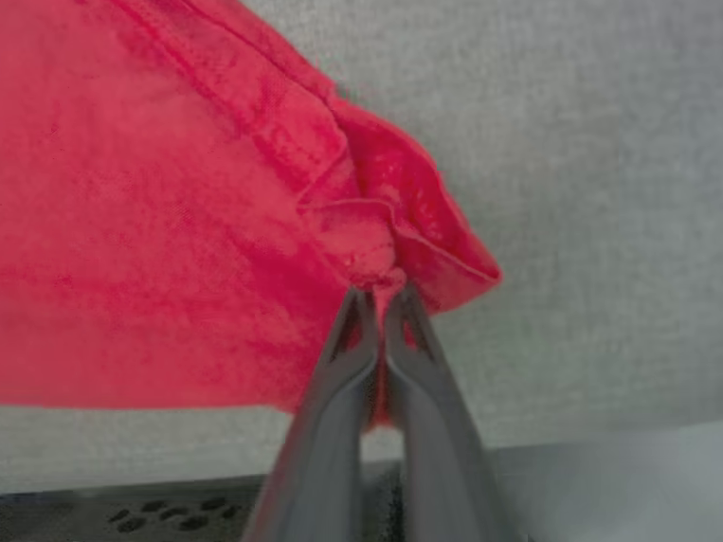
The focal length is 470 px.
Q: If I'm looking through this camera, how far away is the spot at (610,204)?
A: 4.8 inches
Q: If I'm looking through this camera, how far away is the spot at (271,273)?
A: 5.5 inches
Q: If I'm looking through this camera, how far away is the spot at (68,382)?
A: 6.3 inches
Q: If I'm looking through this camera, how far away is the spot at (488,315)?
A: 5.1 inches
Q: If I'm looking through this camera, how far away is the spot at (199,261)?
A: 5.7 inches
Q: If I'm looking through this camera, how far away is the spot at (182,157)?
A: 5.6 inches
